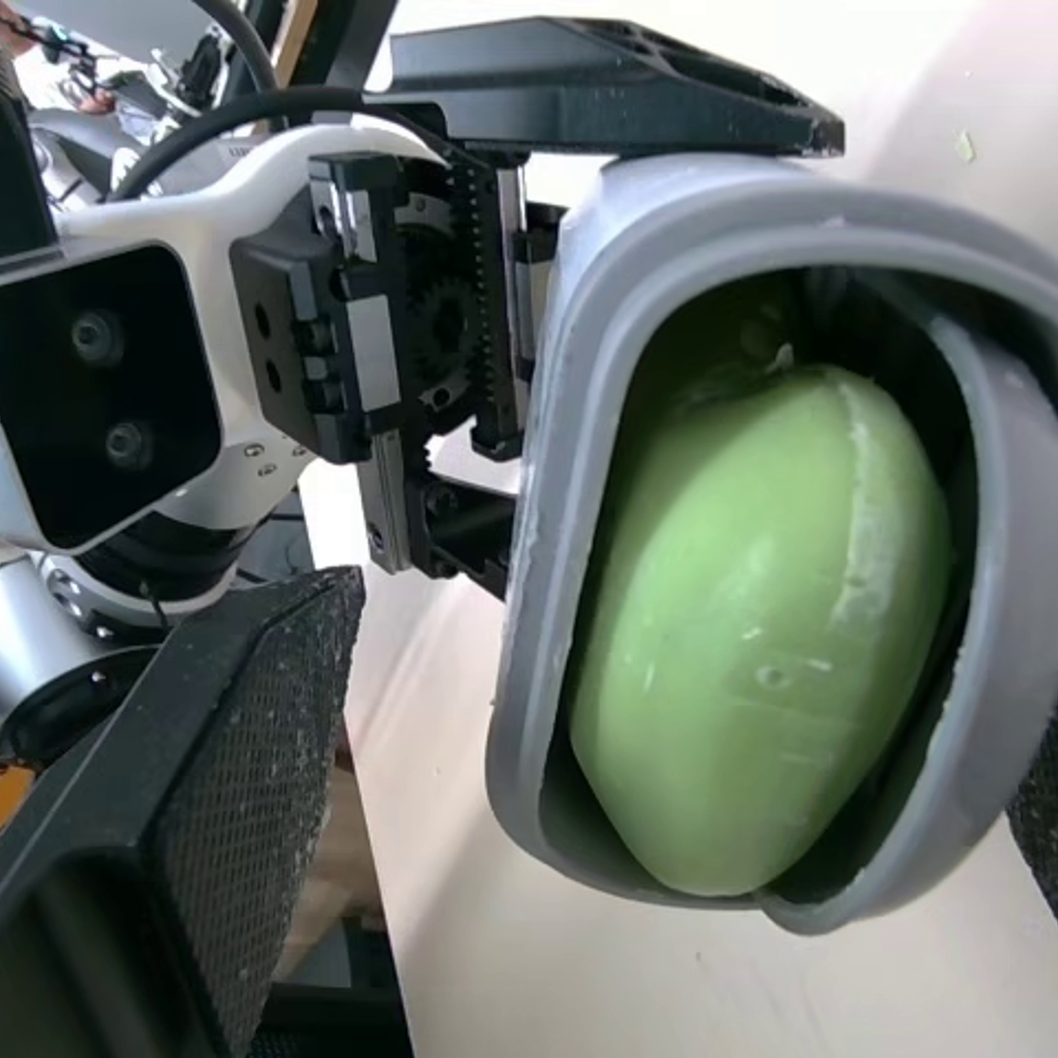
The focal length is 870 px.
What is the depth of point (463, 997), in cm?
25.0
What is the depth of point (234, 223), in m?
0.14
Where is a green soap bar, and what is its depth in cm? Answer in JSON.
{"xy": [768, 594], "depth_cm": 5.8}
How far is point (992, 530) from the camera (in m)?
0.06
